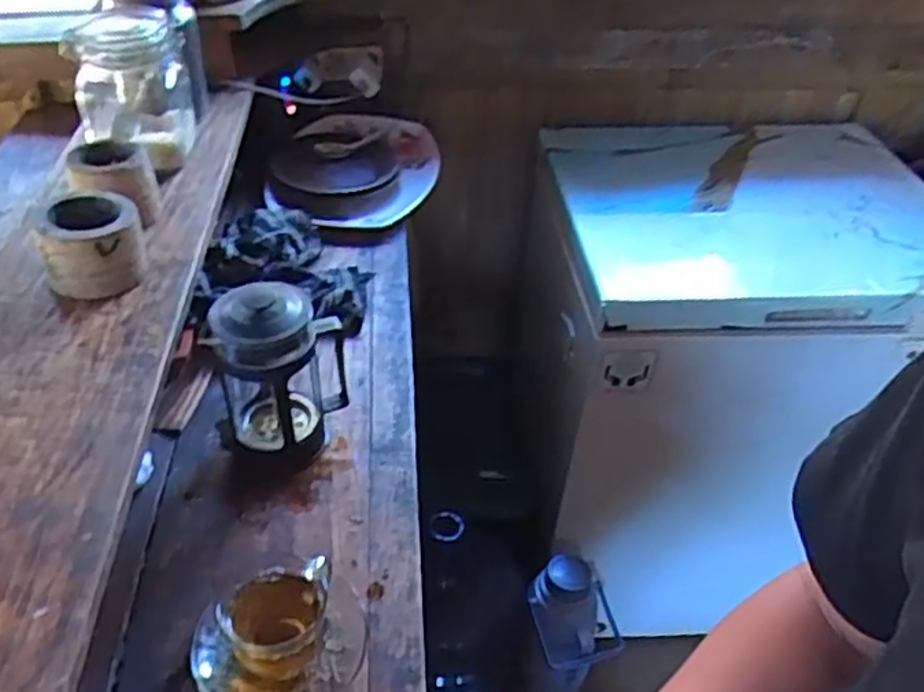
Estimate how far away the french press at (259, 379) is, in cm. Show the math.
Endpoints: (270, 281), (270, 461)
True size: about 16.6 cm
Size in the image = 461 - 281 = 180 px
Focal length: about 780 px
Depth = focal length * true size / size in the image = 780 * 16.6 / 180 = 71.9 cm
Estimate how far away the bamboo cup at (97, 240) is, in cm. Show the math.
Endpoints: (36, 245), (145, 245)
True size: about 10.0 cm
Size in the image = 145 - 36 = 109 px
Depth = focal length * true size / size in the image = 780 * 10.0 / 109 = 71.6 cm
